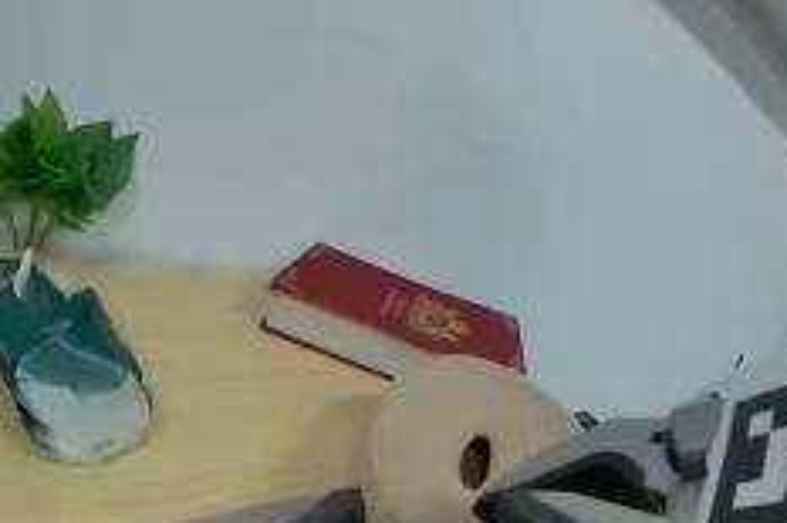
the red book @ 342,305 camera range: 514 millimetres
